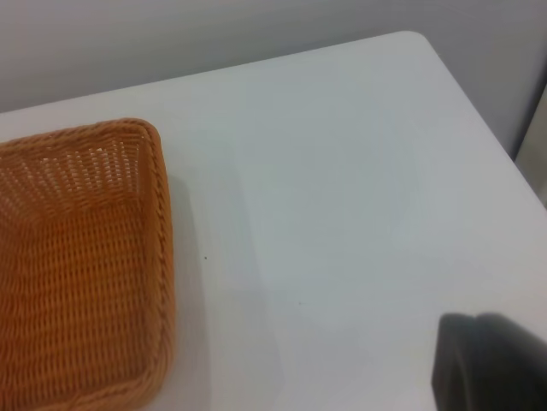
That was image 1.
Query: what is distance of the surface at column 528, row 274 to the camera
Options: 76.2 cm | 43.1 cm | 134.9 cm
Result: 43.1 cm
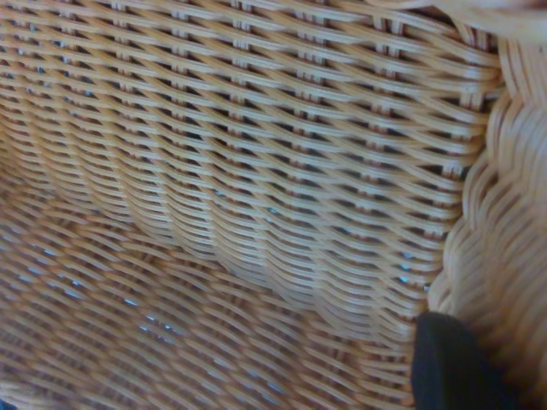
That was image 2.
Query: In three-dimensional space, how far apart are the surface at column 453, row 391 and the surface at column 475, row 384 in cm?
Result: 0.4 cm
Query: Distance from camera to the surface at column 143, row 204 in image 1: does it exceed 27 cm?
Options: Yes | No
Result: Yes
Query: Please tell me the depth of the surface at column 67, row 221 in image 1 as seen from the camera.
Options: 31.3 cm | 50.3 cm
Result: 50.3 cm
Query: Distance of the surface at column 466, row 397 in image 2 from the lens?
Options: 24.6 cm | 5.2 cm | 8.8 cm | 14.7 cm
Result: 8.8 cm
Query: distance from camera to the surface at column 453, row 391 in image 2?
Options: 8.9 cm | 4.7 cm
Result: 8.9 cm
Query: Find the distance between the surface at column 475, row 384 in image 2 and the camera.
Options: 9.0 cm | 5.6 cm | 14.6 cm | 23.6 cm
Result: 9.0 cm
